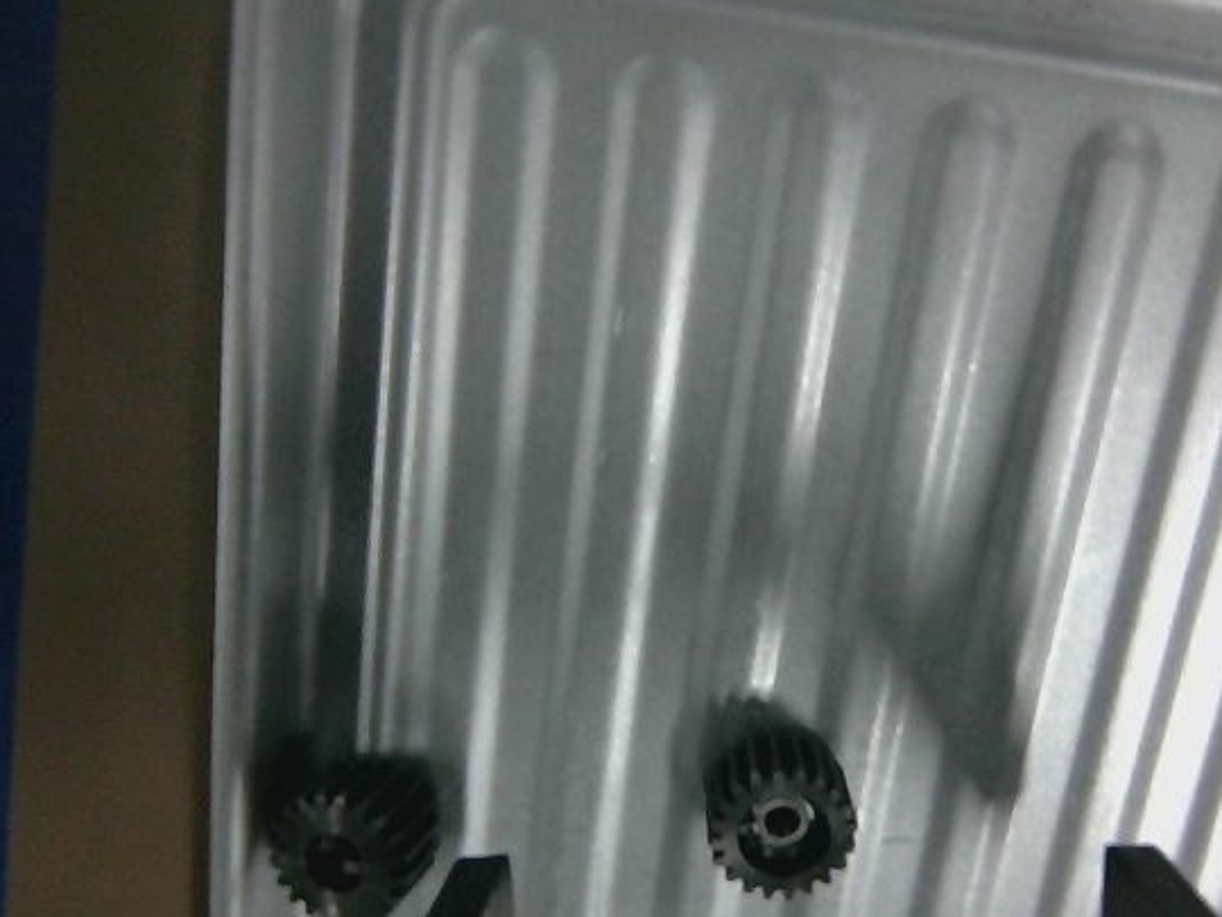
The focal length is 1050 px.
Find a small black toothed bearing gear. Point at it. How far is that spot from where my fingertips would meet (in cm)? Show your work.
Where the fingertips would meet: at (801, 881), depth ≈ 16.0 cm
Small black toothed bearing gear: at (777, 795), depth ≈ 14.9 cm
Forward = object depth − fingertip depth = 14.9 − 16.0 = -1.1 cm
Right of the fingertips ≈ -0.4 cm
Down from the fingertips ≈ -1.6 cm
Total distance = √(forward² + right² + down²) = √((-1.1)² + (-0.4)² + (-1.6)²) = 2.0 cm
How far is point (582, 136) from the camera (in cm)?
13.7
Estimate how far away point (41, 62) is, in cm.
13.4
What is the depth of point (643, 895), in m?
0.165
